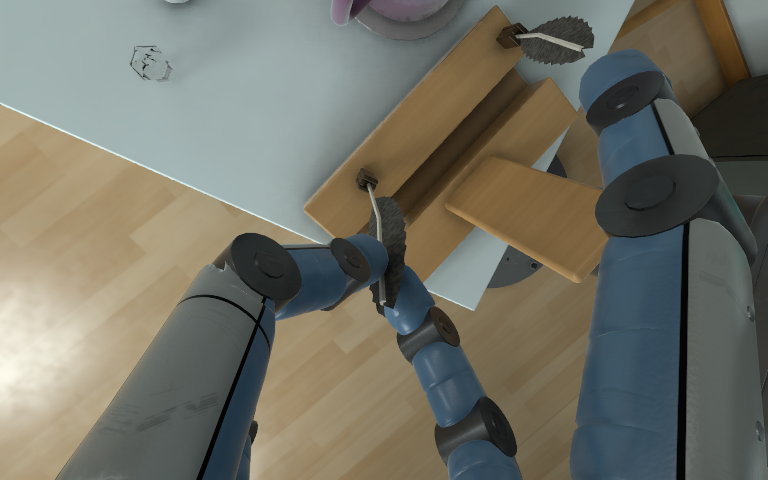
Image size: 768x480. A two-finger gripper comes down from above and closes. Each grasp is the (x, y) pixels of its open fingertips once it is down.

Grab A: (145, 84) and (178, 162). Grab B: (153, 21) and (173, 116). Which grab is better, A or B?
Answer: B

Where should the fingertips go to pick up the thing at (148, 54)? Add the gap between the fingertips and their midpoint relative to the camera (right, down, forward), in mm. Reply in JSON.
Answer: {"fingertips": [[141, 98], [178, 41]], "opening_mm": 44, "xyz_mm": [-144, -109, 238]}

